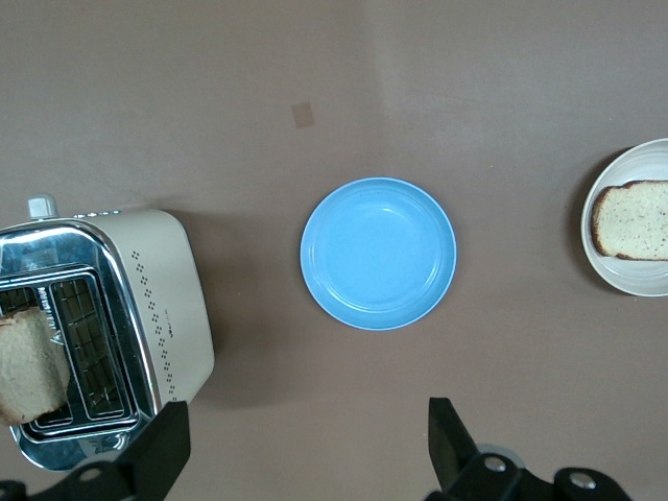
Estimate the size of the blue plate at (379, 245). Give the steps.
Real span ≈ 19.8 cm
Edges: (301, 253), (455, 253)
Span in the image = 455 - 301 = 154 px
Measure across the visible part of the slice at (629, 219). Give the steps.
Real span ≈ 9.8 cm
Edges: (629, 182), (629, 259)
Span in the image = 259 - 182 = 77 px
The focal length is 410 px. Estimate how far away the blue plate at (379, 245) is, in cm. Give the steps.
Depth = focal length × real span / span in the image = 410 × 19.8 / 154 = 52.7 cm
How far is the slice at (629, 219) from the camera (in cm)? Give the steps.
Depth = focal length × real span / span in the image = 410 × 9.8 / 77 = 52.2 cm
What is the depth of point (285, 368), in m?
0.571
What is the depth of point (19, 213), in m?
0.541
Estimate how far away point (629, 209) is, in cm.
50.5
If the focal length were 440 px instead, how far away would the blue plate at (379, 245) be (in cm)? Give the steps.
Depth = focal length × real span / span in the image = 440 × 19.8 / 154 = 56.6 cm
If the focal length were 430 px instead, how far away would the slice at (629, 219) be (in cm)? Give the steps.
Depth = focal length × real span / span in the image = 430 × 9.8 / 77 = 54.7 cm
